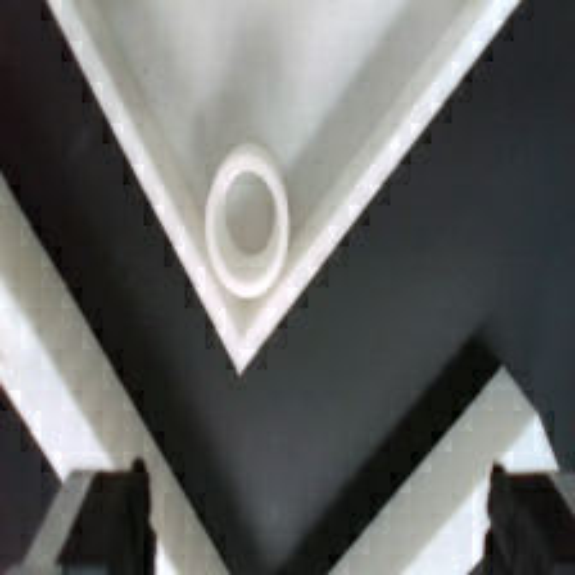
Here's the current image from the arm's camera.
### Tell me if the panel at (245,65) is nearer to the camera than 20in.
Yes

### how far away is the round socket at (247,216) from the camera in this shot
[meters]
0.182m

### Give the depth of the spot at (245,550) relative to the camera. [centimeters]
21.2cm

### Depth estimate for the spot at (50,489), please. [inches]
8.0in

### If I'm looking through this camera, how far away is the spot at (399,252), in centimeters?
18.9cm

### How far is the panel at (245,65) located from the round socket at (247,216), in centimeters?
3.7cm

